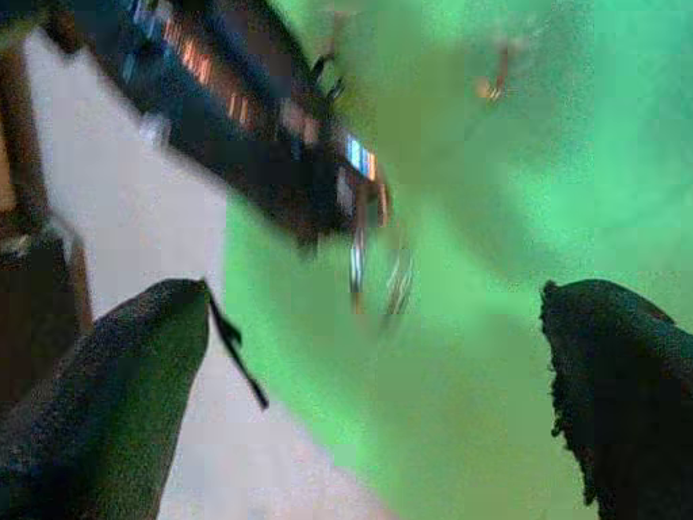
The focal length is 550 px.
Q: Give an estimate of the distance between the surface at column 224, row 92 and the surface at column 627, row 310.
A: 0.075 m
Q: How far from the surface at column 131, row 68 is the surface at column 160, row 96?
A: 0.007 m
Q: depth of the surface at column 627, row 310
A: 0.085 m
Q: Which is nearer to the camera, would you say: the surface at column 160, row 96 or the surface at column 626, row 87?
A: The surface at column 160, row 96
Q: For this photo, is the surface at column 131, row 68 or the surface at column 96, row 420 closer to the camera?
A: The surface at column 96, row 420
Q: Please tell me the depth of the surface at column 224, row 92 as seen from the camera.
A: 0.094 m
Q: Tell me the distance from the camera to the surface at column 317, row 146.
A: 0.097 m
